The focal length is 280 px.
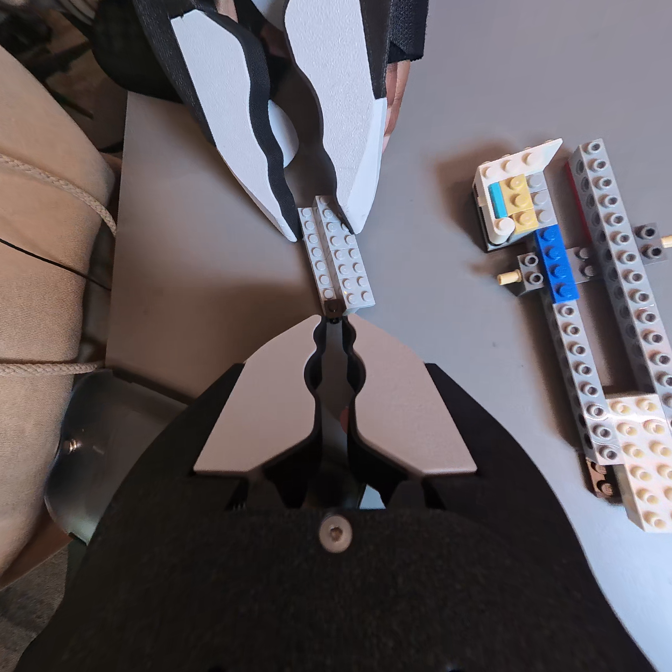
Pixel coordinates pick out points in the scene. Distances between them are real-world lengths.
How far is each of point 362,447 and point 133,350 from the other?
201mm

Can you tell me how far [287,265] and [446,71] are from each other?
13.4 cm

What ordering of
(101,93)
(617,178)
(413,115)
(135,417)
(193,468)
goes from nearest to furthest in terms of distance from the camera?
1. (193,468)
2. (617,178)
3. (413,115)
4. (135,417)
5. (101,93)

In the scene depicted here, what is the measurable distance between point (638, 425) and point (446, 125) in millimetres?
161

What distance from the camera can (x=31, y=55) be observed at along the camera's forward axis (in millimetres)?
1439

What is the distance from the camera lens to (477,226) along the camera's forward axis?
140 mm

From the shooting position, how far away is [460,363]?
13.8 centimetres

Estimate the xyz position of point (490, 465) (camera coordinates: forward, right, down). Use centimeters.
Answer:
(6.5, 3.6, 3.0)

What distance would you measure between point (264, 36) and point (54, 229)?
17.4 centimetres

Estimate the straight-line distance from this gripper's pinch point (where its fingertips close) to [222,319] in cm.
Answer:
8.2

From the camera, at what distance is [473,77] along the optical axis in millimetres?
147

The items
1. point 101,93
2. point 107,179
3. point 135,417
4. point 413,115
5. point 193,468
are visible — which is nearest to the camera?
point 193,468

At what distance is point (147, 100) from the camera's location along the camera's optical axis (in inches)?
8.54

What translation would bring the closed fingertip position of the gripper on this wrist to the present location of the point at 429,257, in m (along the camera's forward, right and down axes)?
(0.002, 0.049, -0.032)

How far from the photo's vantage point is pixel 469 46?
0.487 feet

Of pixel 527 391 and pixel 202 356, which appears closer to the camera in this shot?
pixel 527 391

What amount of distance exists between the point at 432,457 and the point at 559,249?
0.10 m

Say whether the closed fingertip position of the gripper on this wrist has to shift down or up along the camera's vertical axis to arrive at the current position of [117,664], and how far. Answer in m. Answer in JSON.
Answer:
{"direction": "down", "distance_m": 0.051}

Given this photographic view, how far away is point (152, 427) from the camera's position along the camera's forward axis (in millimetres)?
176

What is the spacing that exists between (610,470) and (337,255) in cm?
15.1

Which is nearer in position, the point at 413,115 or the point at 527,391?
the point at 527,391

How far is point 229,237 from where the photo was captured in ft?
0.61

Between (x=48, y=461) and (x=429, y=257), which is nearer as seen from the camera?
(x=429, y=257)

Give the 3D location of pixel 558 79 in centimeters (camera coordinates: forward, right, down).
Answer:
(13.5, 10.6, -12.2)

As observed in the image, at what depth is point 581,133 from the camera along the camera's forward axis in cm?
13.0

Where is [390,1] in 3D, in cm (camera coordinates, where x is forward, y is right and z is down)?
(8.8, 1.7, -10.4)

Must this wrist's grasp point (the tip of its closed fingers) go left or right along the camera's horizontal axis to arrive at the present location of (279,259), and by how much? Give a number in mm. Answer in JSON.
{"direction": "left", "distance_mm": 34}
